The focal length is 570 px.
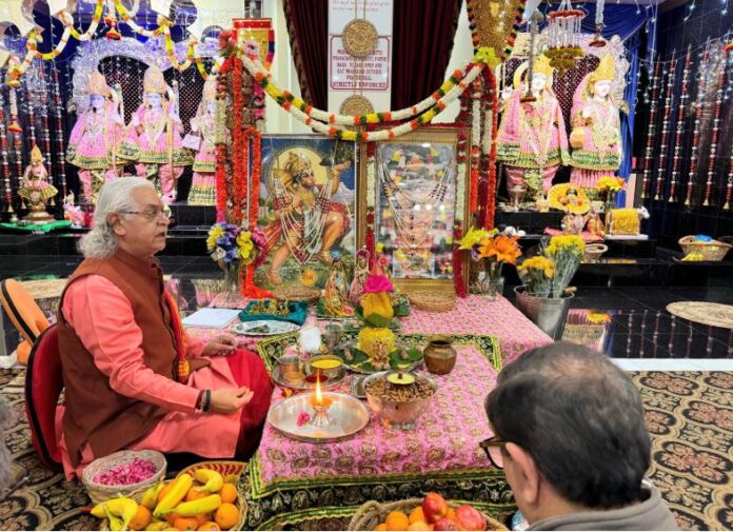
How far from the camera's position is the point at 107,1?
26.8 feet

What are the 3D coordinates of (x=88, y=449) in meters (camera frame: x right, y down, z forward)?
(-1.15, 0.76, 2.36)

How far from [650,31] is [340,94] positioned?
25.0 ft

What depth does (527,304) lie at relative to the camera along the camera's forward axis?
13.2 feet

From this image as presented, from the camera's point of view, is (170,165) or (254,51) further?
(170,165)

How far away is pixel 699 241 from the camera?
8.00 metres

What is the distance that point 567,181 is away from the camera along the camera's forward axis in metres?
10.4

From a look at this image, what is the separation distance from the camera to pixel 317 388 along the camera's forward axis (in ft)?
7.03

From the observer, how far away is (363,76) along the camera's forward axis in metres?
4.59

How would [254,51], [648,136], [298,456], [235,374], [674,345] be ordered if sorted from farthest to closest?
[648,136] → [674,345] → [254,51] → [235,374] → [298,456]

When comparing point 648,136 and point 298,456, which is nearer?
point 298,456

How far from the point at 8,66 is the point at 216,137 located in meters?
7.20

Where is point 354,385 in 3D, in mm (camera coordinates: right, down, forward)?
(-52, 509, 2436)

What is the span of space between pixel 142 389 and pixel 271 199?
205cm

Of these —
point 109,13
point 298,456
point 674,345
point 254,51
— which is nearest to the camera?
point 298,456

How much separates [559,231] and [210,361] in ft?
21.3

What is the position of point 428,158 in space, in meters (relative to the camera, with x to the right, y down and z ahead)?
(0.43, -0.75, 3.99)

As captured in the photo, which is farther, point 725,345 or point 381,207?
point 725,345

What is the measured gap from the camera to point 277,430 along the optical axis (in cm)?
208

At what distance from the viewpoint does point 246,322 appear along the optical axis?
328cm

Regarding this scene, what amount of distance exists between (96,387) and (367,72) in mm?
3265

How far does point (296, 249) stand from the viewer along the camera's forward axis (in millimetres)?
3973

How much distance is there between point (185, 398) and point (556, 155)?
8.88m
